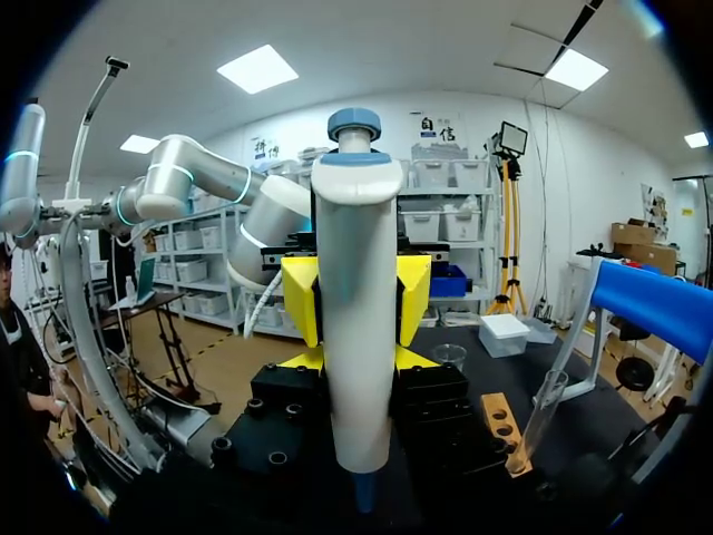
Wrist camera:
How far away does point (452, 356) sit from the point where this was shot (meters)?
0.40 m
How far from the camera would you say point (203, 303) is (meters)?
2.42 m
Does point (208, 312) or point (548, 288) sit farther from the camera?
Point (208, 312)
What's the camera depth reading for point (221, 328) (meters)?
2.38 m
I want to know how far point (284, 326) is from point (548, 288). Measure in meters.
2.91 m
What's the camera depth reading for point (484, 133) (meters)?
1.98 m
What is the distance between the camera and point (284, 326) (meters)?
2.19 m
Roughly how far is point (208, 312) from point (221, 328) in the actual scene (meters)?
0.27 m
